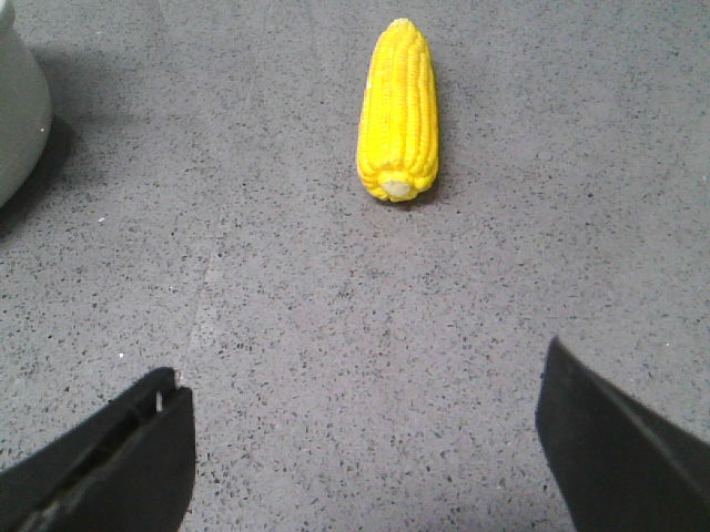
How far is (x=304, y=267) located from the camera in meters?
0.329

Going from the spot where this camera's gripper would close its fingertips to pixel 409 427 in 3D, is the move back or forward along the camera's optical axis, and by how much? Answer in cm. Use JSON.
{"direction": "forward", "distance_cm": 14.9}

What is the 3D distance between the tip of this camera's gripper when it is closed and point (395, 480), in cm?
15.4

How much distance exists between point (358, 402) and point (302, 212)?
135 millimetres

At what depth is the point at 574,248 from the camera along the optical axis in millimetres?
323

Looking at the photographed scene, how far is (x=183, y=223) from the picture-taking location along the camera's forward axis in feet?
1.171

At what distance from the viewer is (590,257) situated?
0.318 metres

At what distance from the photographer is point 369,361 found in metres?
0.288

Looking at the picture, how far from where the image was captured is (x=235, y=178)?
1.243 ft

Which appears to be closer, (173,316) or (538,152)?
(173,316)

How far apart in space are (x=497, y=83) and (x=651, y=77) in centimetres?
11.3

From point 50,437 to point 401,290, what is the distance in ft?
0.643

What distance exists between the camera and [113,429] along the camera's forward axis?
0.087 meters

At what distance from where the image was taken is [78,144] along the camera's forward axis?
0.412 m

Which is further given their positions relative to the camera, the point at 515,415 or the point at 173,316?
the point at 173,316

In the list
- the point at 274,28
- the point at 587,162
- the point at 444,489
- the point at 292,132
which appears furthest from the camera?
the point at 274,28

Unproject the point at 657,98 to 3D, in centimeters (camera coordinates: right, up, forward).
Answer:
(22.1, 11.2, 39.8)

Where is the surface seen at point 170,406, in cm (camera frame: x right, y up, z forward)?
(-3.4, -2.9, 10.4)

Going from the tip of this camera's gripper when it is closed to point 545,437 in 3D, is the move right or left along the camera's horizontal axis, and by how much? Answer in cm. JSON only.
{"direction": "right", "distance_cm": 3.7}

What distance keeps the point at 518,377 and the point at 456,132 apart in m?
0.189

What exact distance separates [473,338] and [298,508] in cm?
12.1

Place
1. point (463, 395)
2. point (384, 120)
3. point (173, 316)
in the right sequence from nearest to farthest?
point (463, 395) → point (173, 316) → point (384, 120)

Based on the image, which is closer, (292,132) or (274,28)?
(292,132)

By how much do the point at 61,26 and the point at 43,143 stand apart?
0.205 meters

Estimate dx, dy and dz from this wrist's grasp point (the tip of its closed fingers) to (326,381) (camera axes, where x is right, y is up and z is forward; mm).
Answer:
(-16, -35, 166)

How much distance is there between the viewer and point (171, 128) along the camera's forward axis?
0.417 m

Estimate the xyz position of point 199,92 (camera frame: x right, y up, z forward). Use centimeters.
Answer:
(-12.3, 13.0, 44.2)
